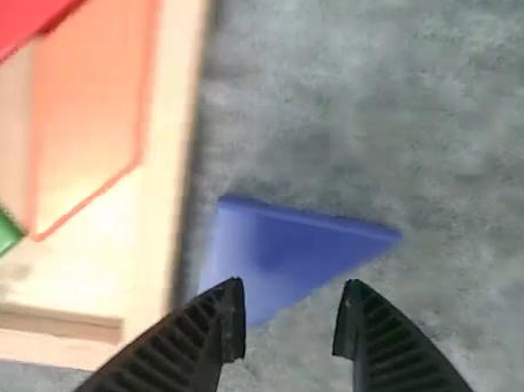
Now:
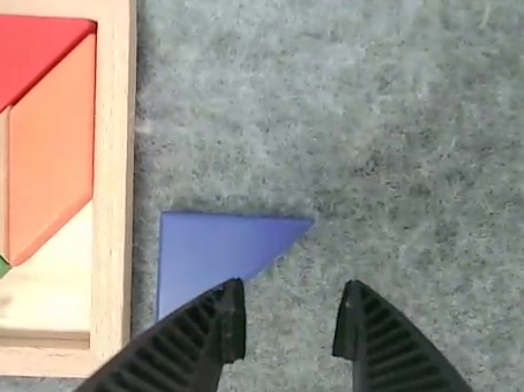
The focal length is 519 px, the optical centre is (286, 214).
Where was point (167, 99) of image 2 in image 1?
[245, 52]
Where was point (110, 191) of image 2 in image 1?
[160, 167]
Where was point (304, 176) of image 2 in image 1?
[397, 176]
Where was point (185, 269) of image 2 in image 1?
[240, 269]
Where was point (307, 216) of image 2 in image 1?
[392, 223]
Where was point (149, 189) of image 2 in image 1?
[206, 165]
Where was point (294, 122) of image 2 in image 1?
[400, 108]
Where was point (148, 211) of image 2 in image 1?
[201, 191]
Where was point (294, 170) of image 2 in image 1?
[388, 166]
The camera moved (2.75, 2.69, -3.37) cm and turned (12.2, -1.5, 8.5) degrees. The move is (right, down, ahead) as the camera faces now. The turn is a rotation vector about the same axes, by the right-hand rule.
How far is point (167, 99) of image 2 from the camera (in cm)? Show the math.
Match in image 1: (245, 52)
Lens distortion: small
Without the rotation = (245, 52) rotated by (-12.2, 1.5, -8.5) degrees = (246, 174)
Shift in x = 246 - 167 = 79 px
Pixels from centre = 246 - 286 = -40 px
Depth = (focal length * move right - pixels from centre * move ahead) / shift = (519 * 2.75 - (-40) * (-3.37)) / 79 = (1427.25 - 134.8) / 79 = 1292.45 / 79 = 16.4 cm
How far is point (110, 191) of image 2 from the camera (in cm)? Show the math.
Match in image 1: (160, 167)
Lens distortion: small
Without the rotation = (160, 167) rotated by (-12.2, 1.5, -8.5) degrees = (176, 296)
Shift in y = 296 - 191 = 105 px
Pixels from centre = 296 - 214 = 82 px
Depth = (focal length * move down - pixels from centre * move ahead) / shift = (519 * 2.69 - 82 * (-3.37)) / 105 = (1396.11 - (-276.34)) / 105 = 1672.45 / 105 = 15.9 cm
